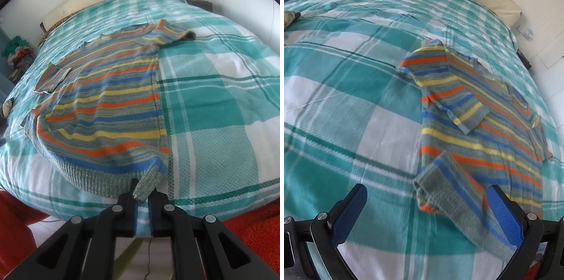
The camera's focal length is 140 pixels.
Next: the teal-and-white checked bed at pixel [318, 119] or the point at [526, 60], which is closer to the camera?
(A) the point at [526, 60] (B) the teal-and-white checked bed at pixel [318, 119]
B
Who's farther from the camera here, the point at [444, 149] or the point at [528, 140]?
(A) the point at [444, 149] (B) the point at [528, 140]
B
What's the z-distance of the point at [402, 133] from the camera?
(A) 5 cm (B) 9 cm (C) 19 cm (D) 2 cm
C
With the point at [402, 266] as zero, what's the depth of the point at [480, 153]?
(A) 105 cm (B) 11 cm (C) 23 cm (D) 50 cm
B
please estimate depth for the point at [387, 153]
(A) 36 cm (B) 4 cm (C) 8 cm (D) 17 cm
D
